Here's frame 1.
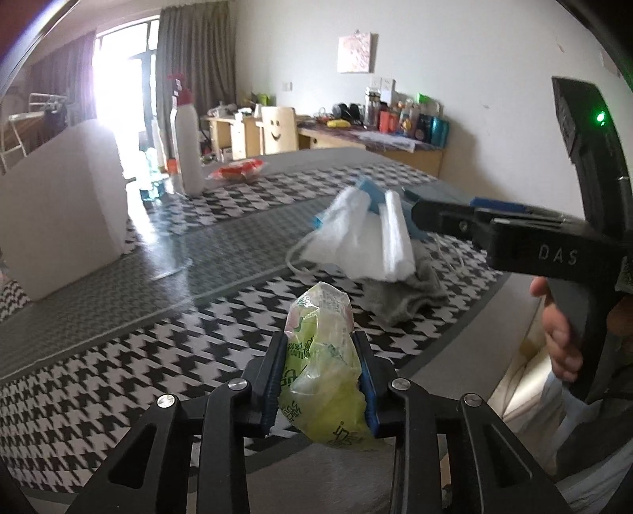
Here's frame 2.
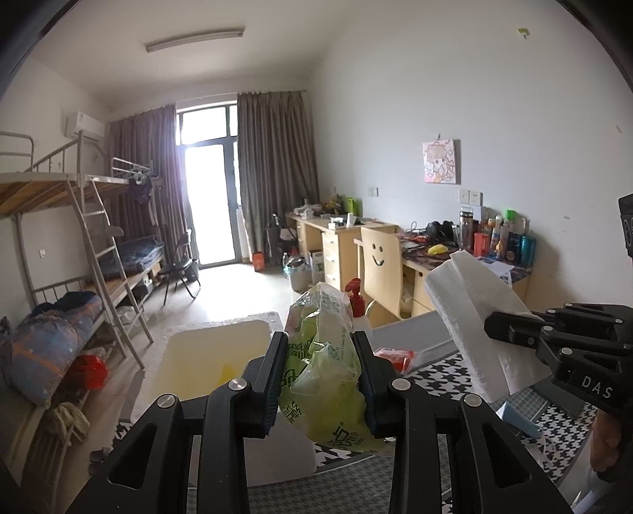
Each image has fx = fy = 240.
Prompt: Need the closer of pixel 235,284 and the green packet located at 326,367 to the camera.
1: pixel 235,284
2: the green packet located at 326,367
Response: 2

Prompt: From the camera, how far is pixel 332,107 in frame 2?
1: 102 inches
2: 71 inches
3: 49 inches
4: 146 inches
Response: 1

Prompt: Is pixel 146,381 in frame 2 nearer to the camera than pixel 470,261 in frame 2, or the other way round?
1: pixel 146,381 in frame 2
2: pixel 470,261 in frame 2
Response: 2

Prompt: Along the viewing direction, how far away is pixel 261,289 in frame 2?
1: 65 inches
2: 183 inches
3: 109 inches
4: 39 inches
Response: 3

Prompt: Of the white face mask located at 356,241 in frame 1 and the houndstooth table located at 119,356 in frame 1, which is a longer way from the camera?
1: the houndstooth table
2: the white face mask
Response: 2

